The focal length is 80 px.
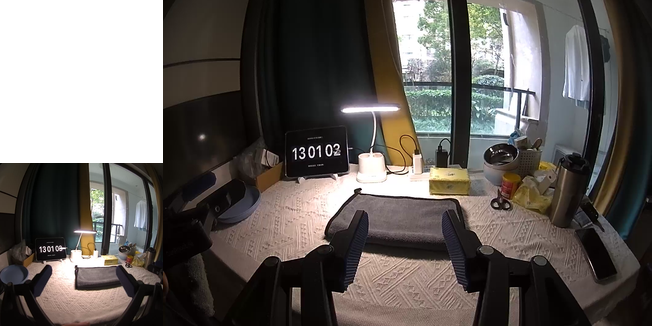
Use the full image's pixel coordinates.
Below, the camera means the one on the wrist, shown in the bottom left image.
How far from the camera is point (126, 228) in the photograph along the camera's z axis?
2187 mm

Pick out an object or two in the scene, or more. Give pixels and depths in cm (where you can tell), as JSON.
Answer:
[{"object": "blue bowl", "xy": [14, 274]}, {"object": "lit desk lamp", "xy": [76, 255], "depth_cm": 62.1}, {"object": "grey towel", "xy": [96, 276], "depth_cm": 41.2}, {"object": "white patterned tablecloth", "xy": [63, 293], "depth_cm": 28.4}, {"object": "clock tablet", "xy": [50, 248], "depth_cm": 57.7}]

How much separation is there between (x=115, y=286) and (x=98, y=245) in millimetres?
2076

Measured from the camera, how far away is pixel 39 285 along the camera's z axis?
70mm

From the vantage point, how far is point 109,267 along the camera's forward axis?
509 millimetres

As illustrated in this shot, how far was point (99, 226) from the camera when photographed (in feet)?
8.462

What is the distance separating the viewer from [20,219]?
449 mm

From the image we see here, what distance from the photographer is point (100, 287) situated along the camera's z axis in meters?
0.332

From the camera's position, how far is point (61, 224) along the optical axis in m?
0.614

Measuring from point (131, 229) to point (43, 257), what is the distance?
8.682 ft

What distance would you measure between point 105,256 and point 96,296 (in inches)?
14.95

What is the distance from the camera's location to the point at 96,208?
2498 millimetres

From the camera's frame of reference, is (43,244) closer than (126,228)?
Yes

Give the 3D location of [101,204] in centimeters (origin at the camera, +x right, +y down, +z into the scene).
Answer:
(74.0, -148.2, 246.5)

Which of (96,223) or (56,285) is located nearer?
(56,285)

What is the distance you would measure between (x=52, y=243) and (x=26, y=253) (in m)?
0.231

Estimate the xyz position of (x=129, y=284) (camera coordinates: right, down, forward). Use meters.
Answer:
(0.054, 0.045, 0.065)

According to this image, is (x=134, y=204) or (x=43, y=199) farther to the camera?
(x=134, y=204)
